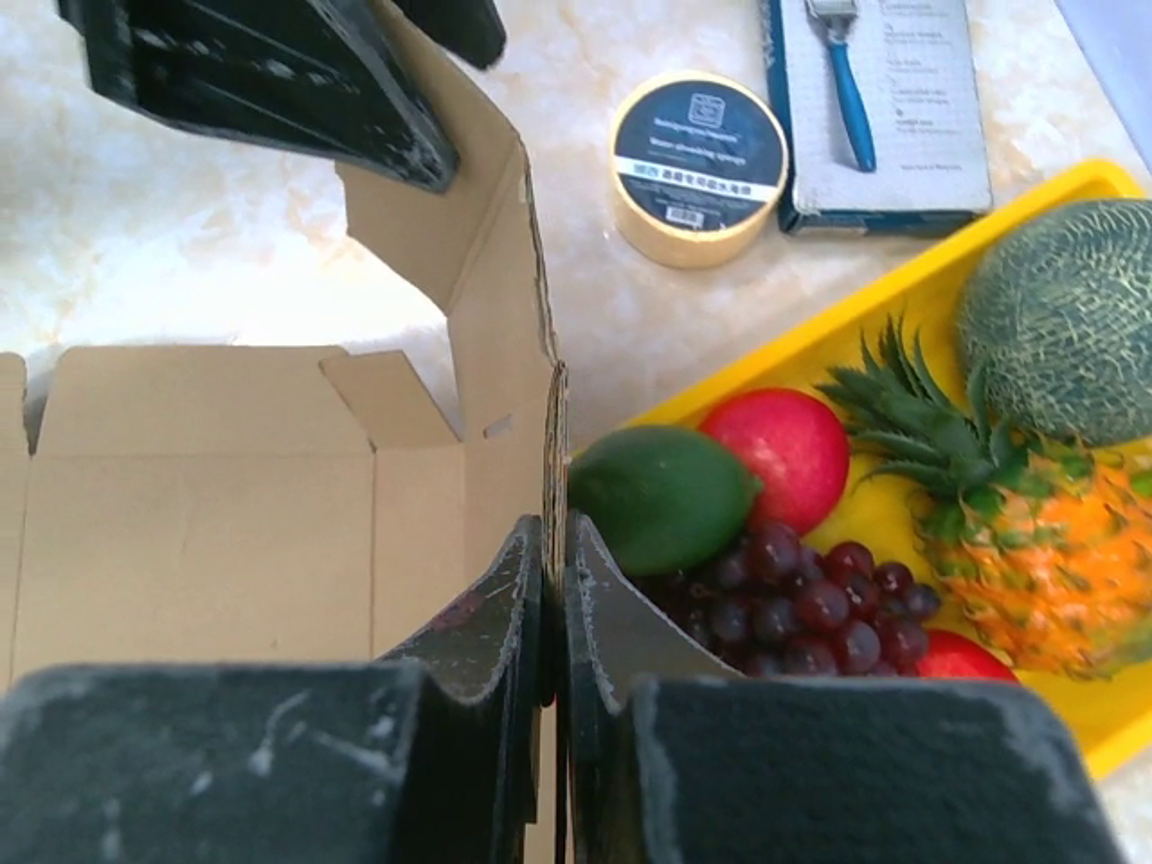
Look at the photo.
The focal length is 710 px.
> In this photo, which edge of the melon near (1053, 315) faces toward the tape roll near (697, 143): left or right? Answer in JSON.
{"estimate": "left"}
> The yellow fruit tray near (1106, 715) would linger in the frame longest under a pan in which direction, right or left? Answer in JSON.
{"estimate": "right"}
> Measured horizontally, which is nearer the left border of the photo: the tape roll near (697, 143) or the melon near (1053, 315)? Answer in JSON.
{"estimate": "the tape roll"}
